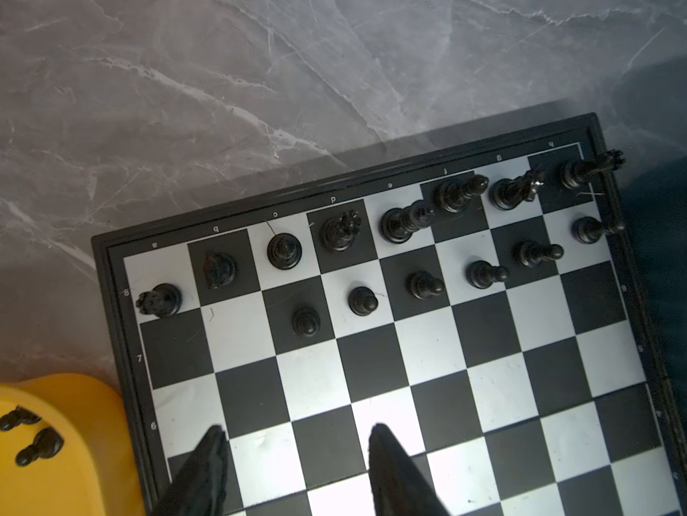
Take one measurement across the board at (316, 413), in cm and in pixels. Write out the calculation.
Actual span ≈ 30.9 cm
Edges: (137, 458), (648, 332)
Span in the image = √((648 - 137)² + (458 - 332)²) = 526 px
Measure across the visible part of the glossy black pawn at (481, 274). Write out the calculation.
Actual span ≈ 2.3 cm
Edges: (466, 274), (509, 274)
Span in the image = 509 - 466 = 43 px
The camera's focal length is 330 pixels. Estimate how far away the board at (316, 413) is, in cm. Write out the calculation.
Depth = focal length × actual span / span in the image = 330 × 30.9 / 526 = 19.4 cm
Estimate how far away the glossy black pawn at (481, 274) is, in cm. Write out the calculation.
Depth = focal length × actual span / span in the image = 330 × 2.3 / 43 = 17.7 cm
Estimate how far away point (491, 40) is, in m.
0.230
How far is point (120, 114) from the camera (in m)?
0.213
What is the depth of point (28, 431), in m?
0.193
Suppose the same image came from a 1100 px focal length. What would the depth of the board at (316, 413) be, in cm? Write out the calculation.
Depth = focal length × actual span / span in the image = 1100 × 30.9 / 526 = 64.6 cm
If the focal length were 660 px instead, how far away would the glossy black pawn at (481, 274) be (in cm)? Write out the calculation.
Depth = focal length × actual span / span in the image = 660 × 2.3 / 43 = 35.3 cm
